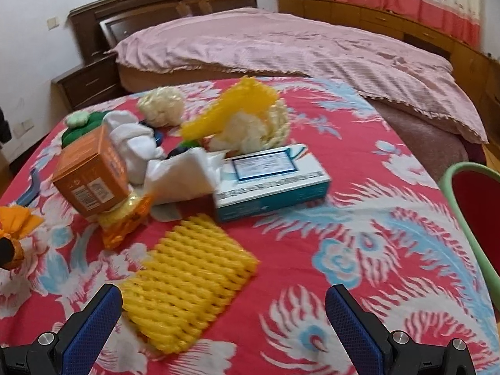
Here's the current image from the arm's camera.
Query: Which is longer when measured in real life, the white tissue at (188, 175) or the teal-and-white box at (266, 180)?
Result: teal-and-white box
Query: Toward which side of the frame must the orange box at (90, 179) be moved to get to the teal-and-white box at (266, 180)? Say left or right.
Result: right
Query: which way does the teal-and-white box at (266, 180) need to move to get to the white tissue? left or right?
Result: left
